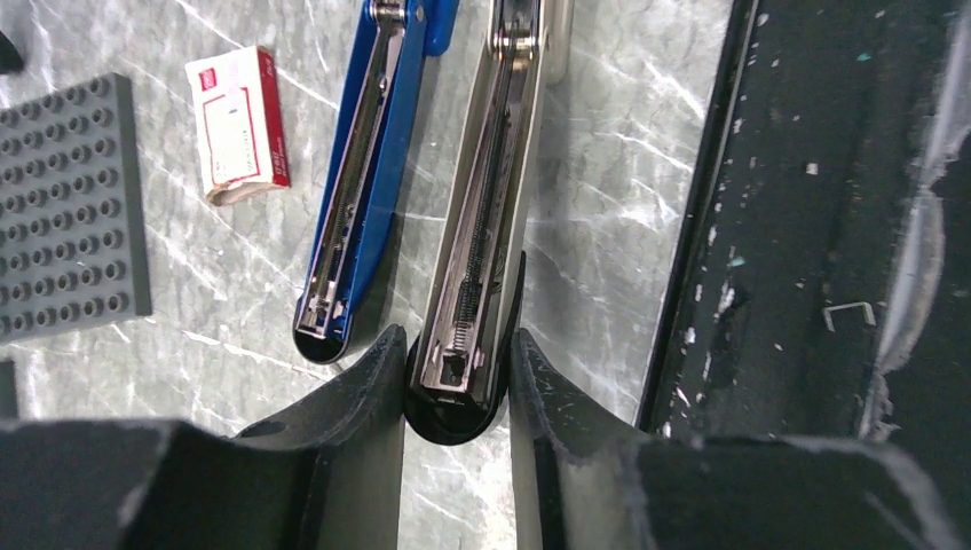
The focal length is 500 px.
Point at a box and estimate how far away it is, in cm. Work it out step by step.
Pixel: (230, 77)
Opposite edges: (228, 53), (249, 196)
Apparent span = √((249 − 228)² + (196 − 53)²) = 145 px
Physical span ≈ 6.7 cm
Distance = focal length × physical span ÷ apparent span = 500 × 6.7 ÷ 145 = 23.1 cm
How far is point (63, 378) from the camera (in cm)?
26.3
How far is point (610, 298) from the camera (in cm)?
19.4
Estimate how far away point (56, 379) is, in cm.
26.4
